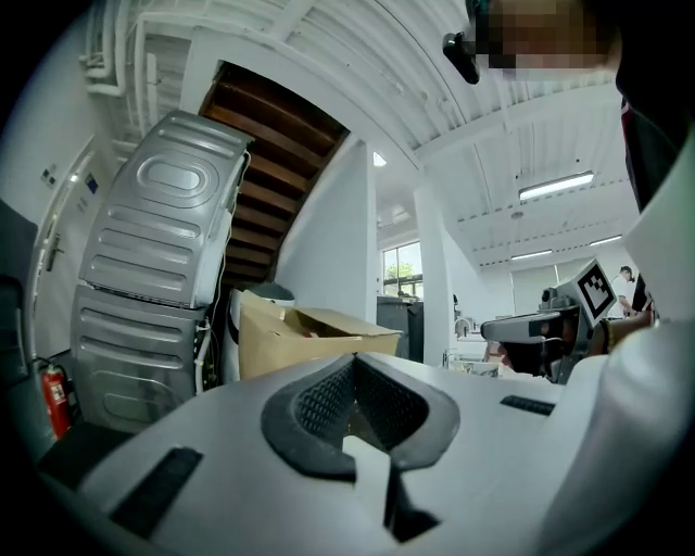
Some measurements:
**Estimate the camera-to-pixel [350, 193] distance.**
1.3 metres.

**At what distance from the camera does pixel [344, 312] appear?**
1.1 metres.

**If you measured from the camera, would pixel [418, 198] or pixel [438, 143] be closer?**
Pixel [438, 143].

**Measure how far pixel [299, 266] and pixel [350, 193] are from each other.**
0.9 metres.

